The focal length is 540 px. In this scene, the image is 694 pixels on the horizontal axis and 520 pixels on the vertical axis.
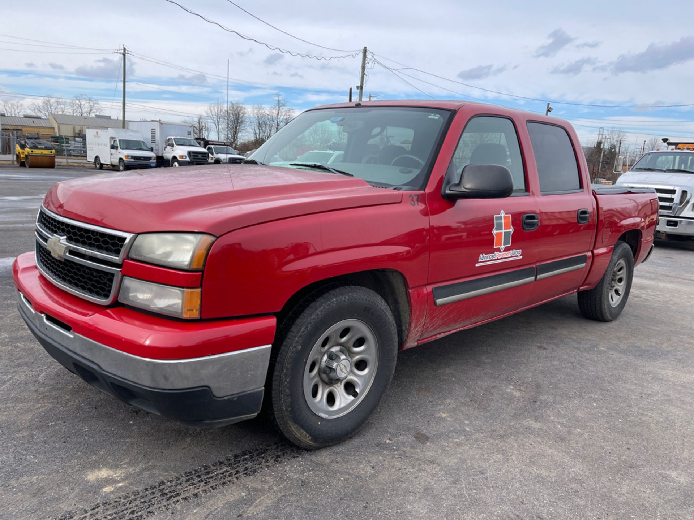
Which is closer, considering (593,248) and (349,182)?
(349,182)

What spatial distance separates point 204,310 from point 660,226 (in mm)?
11071

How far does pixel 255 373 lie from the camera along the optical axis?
221 centimetres

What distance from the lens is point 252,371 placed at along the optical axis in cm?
219

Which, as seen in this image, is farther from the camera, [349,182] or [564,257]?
[564,257]

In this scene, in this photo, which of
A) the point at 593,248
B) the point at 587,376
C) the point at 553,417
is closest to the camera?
the point at 553,417

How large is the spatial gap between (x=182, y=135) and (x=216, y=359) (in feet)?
124

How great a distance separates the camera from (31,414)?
2.79 metres

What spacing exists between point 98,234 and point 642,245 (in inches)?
199

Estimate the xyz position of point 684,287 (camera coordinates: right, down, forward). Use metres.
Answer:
(4.47, 0.36, 7.08)

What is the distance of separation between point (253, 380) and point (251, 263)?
0.49 m

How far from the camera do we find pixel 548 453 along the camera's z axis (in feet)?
9.00

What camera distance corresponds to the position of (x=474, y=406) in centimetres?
321

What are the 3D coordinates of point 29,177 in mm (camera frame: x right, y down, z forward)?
(-12025, -3114, 20281)

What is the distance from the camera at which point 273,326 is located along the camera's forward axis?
223 cm

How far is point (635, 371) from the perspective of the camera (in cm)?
397

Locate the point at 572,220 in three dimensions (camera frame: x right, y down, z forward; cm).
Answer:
(171, -30, 406)

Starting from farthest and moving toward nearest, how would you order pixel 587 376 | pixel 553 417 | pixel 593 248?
pixel 593 248 > pixel 587 376 > pixel 553 417

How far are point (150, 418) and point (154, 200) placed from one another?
126 cm

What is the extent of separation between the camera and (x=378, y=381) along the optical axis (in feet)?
9.29

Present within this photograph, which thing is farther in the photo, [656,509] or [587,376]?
[587,376]

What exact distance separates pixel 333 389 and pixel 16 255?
528 centimetres

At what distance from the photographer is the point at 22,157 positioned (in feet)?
92.8
